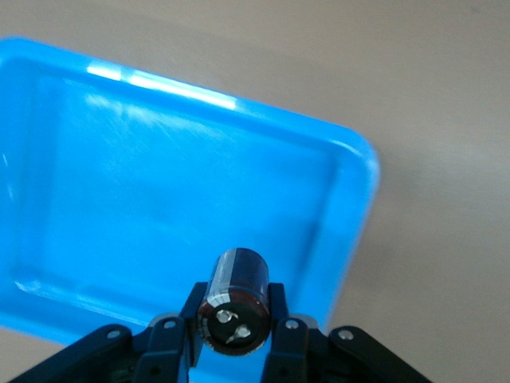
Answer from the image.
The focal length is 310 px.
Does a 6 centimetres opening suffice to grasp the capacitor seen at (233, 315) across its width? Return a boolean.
True
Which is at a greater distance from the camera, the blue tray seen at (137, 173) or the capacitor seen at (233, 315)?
The blue tray.
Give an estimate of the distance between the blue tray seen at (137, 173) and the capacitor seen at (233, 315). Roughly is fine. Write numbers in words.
Twenty-one centimetres.
